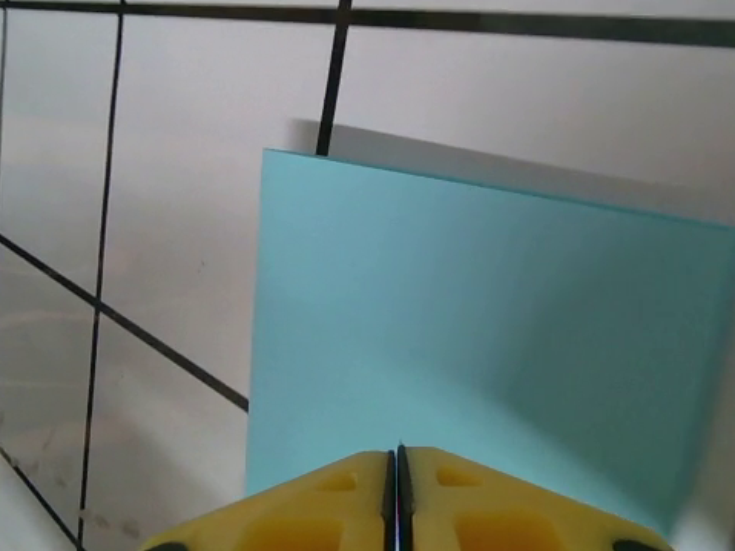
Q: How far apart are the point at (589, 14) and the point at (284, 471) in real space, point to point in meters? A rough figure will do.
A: 0.12
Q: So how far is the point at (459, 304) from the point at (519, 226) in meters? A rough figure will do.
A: 0.02
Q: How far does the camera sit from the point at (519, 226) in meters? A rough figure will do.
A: 0.10
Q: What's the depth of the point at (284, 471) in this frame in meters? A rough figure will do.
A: 0.15
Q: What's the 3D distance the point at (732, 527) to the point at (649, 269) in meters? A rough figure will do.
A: 0.04
